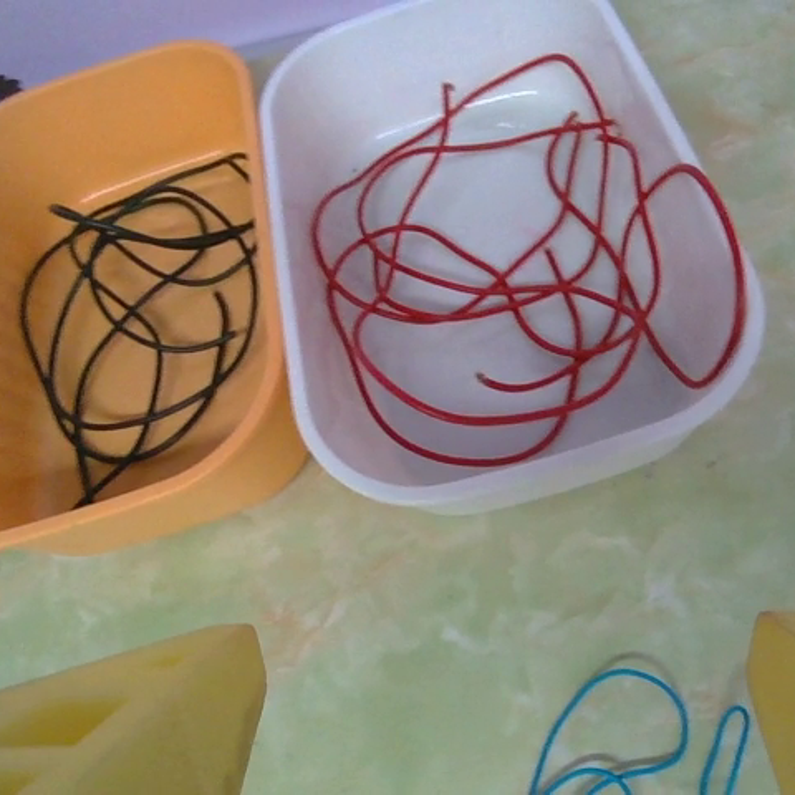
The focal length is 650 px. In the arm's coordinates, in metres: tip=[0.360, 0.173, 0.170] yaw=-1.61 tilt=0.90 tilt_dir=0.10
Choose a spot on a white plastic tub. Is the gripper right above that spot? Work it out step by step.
White plastic tub: at (358, 86)
Spot straight below the gripper: (584, 688)
Error right in the image ≈ -0.087 m
Error up in the image ≈ 0.279 m
Image right, in the arm's axes = (cos(yaw), sin(yaw)) = (cos(-1.61), sin(-1.61)) = (-0.039, -0.999)
Image up, in the arm's axes = (-sin(yaw), cos(yaw)) = (0.999, -0.039)
Move = error right * image right + error up * image up = -0.087 * (-0.039, -0.999) + 0.279 * (0.999, -0.039) = (0.282, 0.076) m
Target = tip + move = (0.360, 0.173) + (0.282, 0.076) = (0.642, 0.249) m
Distance to move = sqrt(0.282^2 + 0.076^2) = 0.292 m
Lined up (within 0.02 m)? 0.292 >= 0.02, so no
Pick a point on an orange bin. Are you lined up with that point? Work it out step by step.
Orange bin: at (78, 141)
Spot straight below the gripper: (584, 688)
Error right in the image ≈ -0.246 m
Error up in the image ≈ 0.275 m
Image right, in the arm's axes = (cos(yaw), sin(yaw)) = (cos(-1.61), sin(-1.61)) = (-0.039, -0.999)
Image up, in the arm's axes = (-sin(yaw), cos(yaw)) = (0.999, -0.039)
Move = error right * image right + error up * image up = -0.246 * (-0.039, -0.999) + 0.275 * (0.999, -0.039) = (0.284, 0.235) m
Target = tip + move = (0.360, 0.173) + (0.284, 0.235) = (0.644, 0.408) m
Distance to move = sqrt(0.284^2 + 0.235^2) = 0.369 m
Lined up (within 0.02 m)? 0.369 >= 0.02, so no
